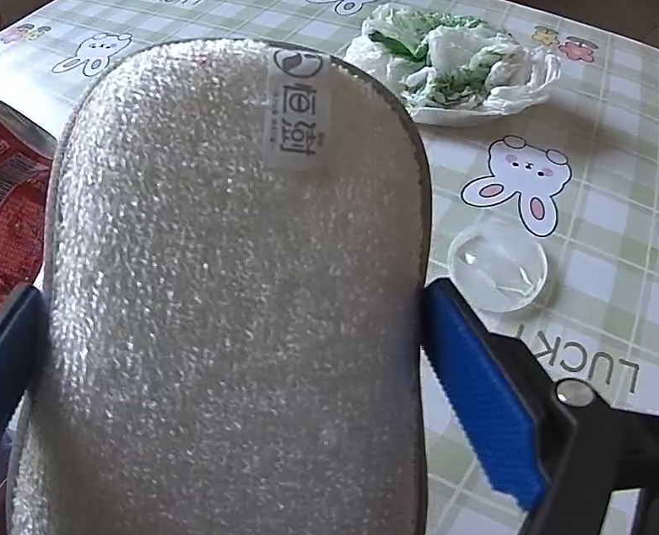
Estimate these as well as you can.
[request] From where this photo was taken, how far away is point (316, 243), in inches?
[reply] 4.1 in
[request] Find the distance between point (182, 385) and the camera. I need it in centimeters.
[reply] 9.0 cm
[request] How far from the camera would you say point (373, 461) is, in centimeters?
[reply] 9.5 cm
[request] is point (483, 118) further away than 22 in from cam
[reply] no
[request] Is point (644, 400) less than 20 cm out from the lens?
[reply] no
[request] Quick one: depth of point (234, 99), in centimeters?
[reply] 10.7 cm
